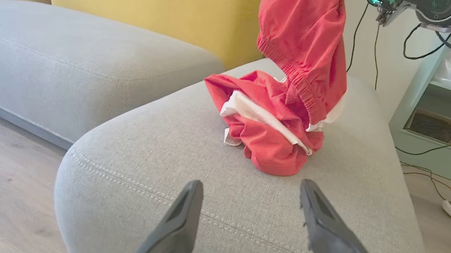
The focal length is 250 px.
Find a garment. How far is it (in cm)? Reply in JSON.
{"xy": [302, 14], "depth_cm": 27.2}
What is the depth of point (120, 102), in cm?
61.1
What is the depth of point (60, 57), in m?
0.614
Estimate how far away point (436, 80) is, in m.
1.141
